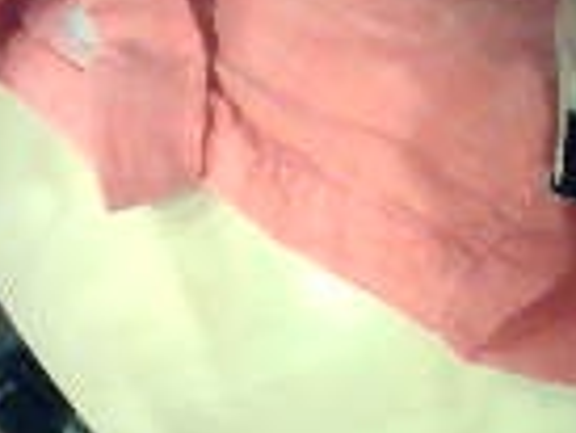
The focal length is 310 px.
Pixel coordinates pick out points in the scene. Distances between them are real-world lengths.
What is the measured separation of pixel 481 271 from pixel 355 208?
4.7cm

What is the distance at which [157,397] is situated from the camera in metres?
0.187

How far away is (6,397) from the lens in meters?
1.152

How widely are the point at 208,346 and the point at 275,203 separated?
8.9cm

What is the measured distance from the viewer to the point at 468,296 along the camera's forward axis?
9.7 cm

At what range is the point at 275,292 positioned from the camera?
132 millimetres

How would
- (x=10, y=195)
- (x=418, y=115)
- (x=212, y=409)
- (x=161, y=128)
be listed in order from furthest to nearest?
(x=10, y=195), (x=212, y=409), (x=161, y=128), (x=418, y=115)

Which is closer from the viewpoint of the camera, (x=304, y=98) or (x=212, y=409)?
(x=304, y=98)

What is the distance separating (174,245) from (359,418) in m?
0.124

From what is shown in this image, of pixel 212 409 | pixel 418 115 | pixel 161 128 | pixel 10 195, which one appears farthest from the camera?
pixel 10 195

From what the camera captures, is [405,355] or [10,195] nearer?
[405,355]

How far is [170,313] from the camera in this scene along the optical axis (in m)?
0.159

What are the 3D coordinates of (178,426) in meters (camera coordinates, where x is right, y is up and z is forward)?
(-0.080, -0.154, 0.188)

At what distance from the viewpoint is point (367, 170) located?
110 mm

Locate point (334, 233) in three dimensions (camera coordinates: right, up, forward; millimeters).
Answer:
(17, -6, 115)

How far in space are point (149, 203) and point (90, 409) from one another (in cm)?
26.8

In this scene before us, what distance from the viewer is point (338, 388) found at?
131 mm

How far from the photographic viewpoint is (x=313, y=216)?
11.7 centimetres

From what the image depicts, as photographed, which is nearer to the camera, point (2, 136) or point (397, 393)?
point (397, 393)

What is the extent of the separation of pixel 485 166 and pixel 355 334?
7.8cm

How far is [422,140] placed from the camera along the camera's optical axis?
0.102 meters

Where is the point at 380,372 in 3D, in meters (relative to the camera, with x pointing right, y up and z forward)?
(0.042, -0.063, 0.122)

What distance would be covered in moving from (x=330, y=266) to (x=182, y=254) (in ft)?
0.235
